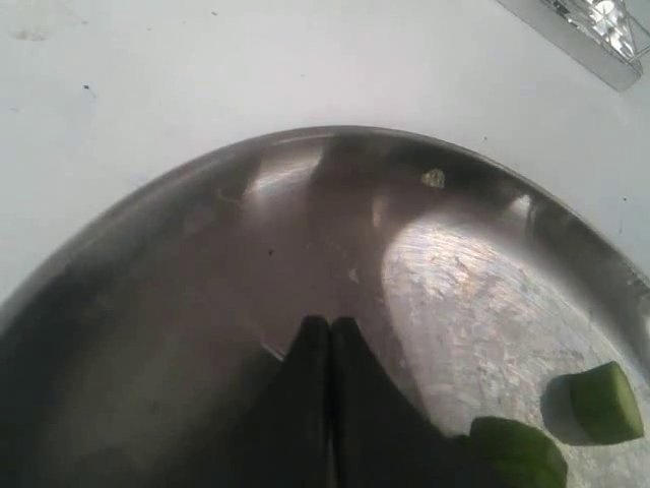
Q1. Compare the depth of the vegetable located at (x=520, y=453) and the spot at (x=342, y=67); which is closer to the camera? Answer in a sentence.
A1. When the vegetable located at (x=520, y=453) and the spot at (x=342, y=67) are compared by distance to the camera, the closer is the vegetable located at (x=520, y=453).

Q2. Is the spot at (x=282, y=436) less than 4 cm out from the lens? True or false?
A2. False.

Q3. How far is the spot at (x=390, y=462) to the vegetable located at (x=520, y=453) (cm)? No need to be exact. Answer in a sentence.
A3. Between the spot at (x=390, y=462) and the vegetable located at (x=520, y=453), the distance is 8 cm.

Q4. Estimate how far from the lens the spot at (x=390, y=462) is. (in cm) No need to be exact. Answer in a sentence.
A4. The z-distance from the camera to the spot at (x=390, y=462) is 6 cm.

